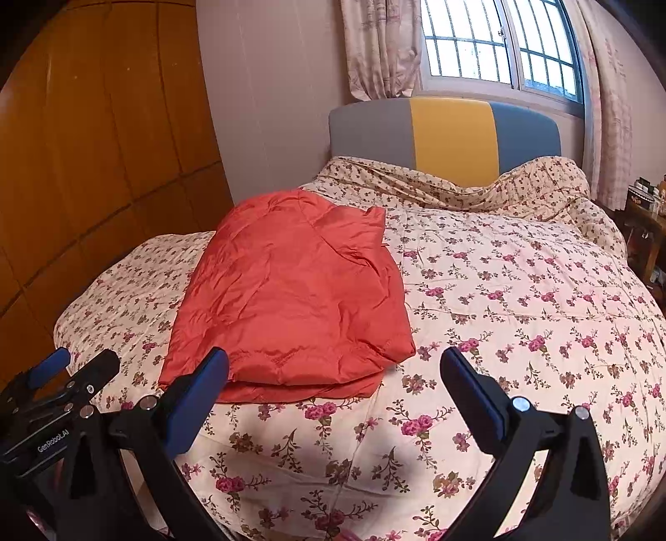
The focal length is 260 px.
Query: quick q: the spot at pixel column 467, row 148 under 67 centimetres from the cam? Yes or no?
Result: no
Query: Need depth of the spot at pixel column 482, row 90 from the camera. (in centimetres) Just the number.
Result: 94
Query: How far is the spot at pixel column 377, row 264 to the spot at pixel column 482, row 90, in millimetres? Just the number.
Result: 1438
